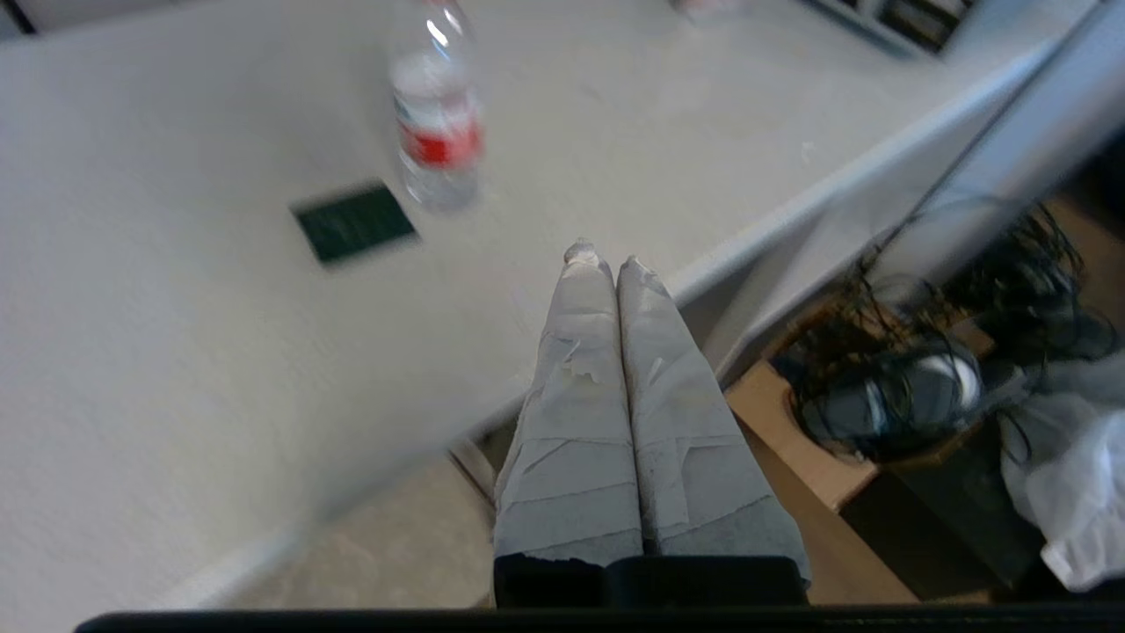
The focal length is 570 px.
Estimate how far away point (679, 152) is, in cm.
60.0
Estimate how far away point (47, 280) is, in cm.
42.3
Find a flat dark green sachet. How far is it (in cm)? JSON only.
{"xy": [354, 221], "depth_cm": 49.5}
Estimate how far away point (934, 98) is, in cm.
73.8
